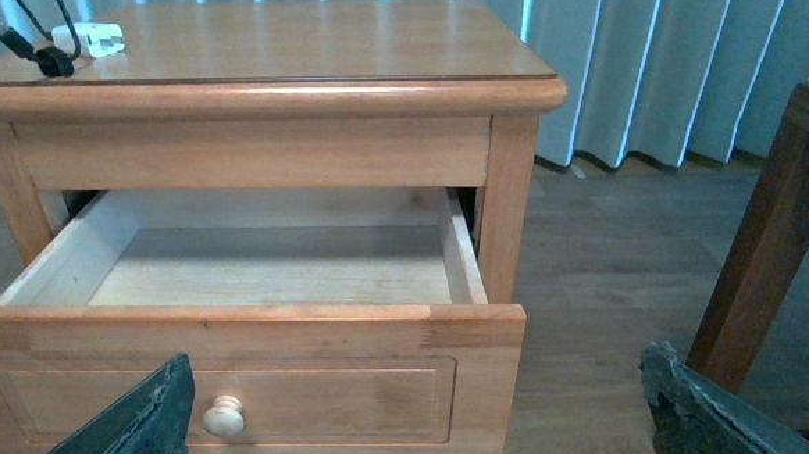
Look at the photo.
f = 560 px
Q1. What planar nudge makes the fingers point straight at the round knob at x=223, y=421?
A1. 9.5 cm left and 19.0 cm down

Q2. lateral delta fingertips to the drawer at x=371, y=279
A2. 0.3 cm left

Q3. Find the depth of the drawer at x=371, y=279.
A3. Approx. 51.9 cm

Q4. What is the projected distance from the fingertips to the round knob at x=223, y=421 along the approach direction?
A4. Approx. 15.9 cm

